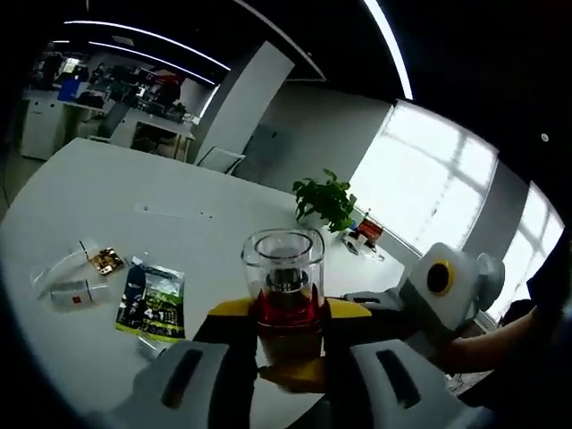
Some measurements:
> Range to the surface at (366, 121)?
Maybe 242.2 cm.
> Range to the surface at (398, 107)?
Maybe 215.9 cm.
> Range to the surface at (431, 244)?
Maybe 180.8 cm.
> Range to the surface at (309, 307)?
Maybe 8.6 cm.
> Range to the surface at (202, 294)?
Maybe 32.0 cm.
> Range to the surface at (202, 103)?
Maybe 497.7 cm.
